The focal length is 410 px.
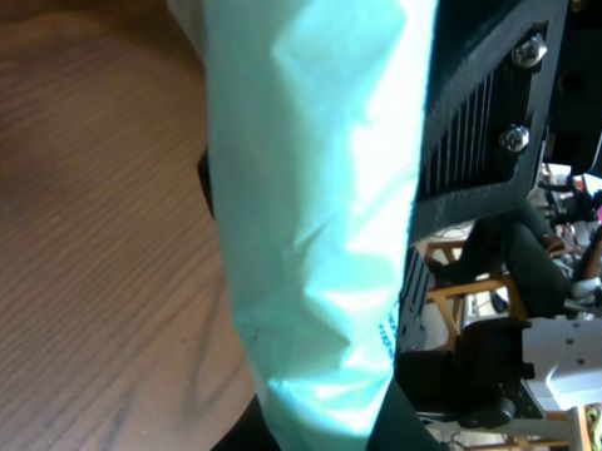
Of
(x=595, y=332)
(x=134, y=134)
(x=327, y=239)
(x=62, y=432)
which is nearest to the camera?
(x=327, y=239)

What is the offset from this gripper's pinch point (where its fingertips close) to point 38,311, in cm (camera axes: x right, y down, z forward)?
(-14.0, 1.1, 12.2)

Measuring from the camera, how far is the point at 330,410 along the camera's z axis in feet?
0.201

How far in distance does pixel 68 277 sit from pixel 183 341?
85 mm

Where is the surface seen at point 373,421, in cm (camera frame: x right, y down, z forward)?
(1.1, 2.9, 6.0)

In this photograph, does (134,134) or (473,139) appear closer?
(473,139)

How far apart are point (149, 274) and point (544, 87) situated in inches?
9.67

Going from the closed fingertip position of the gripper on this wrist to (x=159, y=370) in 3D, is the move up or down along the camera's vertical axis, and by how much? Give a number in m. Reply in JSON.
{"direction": "down", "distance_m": 0.058}

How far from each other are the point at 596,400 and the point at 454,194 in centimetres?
33.1

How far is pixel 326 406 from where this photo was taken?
0.061m

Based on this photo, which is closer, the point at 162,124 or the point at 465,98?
the point at 465,98

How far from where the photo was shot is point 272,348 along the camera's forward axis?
0.204ft

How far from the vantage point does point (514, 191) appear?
0.101m

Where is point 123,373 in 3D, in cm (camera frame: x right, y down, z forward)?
(-10.4, 8.7, 24.4)

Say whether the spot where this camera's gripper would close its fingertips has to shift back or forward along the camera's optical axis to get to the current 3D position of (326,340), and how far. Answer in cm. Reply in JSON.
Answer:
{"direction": "back", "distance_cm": 3.7}

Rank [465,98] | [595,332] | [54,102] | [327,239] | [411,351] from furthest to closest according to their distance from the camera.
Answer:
[411,351]
[595,332]
[54,102]
[465,98]
[327,239]

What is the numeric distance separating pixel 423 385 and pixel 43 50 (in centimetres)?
40.7

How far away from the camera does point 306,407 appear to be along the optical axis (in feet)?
0.199

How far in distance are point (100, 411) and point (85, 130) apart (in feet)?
0.546

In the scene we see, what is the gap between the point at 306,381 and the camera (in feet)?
0.199

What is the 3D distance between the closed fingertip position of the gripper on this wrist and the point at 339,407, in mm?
34

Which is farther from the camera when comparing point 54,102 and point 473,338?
point 473,338

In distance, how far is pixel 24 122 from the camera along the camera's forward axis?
0.765 ft

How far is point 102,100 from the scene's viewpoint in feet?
0.896

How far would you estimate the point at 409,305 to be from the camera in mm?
512

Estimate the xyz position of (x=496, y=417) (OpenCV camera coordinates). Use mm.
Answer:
(166, 164, 335)

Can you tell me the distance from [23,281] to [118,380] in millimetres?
76
